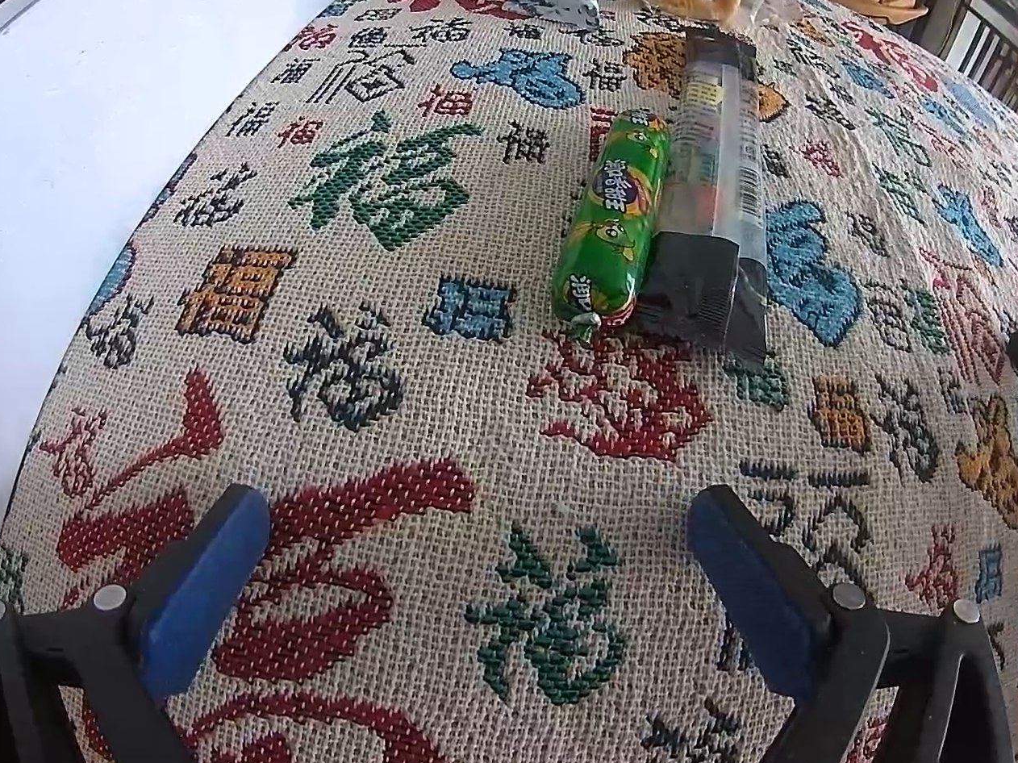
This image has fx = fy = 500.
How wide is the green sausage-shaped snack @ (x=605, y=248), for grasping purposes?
The green sausage-shaped snack @ (x=605, y=248): about 2.2 centimeters.
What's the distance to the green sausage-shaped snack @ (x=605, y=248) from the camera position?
Its depth is about 12.0 centimeters.
